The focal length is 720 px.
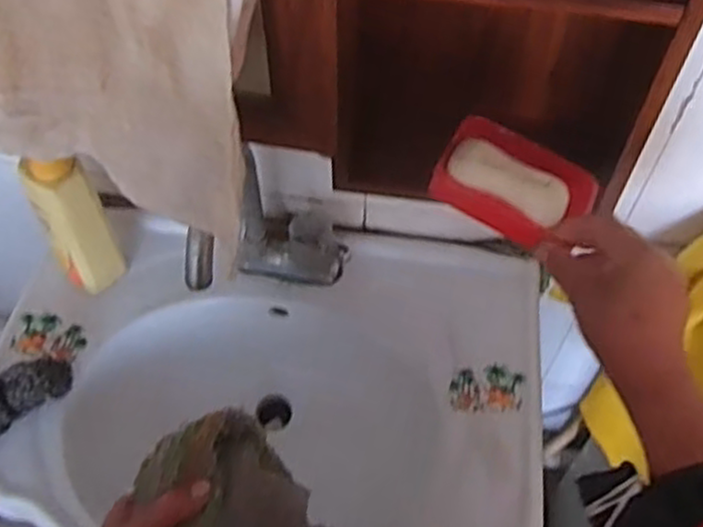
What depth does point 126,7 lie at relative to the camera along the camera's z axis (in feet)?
1.24

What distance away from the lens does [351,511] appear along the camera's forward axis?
32.66 inches

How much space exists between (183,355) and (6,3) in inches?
21.17

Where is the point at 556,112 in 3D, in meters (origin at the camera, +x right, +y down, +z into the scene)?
(0.195, -0.143, 0.656)

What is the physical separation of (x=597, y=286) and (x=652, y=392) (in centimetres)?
7.1

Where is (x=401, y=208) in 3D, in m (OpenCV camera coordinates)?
(0.065, -0.072, 0.904)

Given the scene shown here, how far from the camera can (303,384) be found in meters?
0.92

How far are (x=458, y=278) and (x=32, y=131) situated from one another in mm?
502

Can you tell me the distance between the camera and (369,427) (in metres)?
0.85

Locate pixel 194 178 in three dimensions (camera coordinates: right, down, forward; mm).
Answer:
(-105, -60, 495)

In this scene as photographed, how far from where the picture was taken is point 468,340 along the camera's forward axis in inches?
32.98

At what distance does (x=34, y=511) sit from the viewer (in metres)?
0.80

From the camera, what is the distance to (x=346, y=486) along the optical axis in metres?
0.84

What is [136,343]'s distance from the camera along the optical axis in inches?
34.71

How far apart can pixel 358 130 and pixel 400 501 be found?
400 mm

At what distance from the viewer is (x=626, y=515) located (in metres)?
0.43

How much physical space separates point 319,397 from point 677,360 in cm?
52.8

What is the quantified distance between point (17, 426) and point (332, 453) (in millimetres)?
330
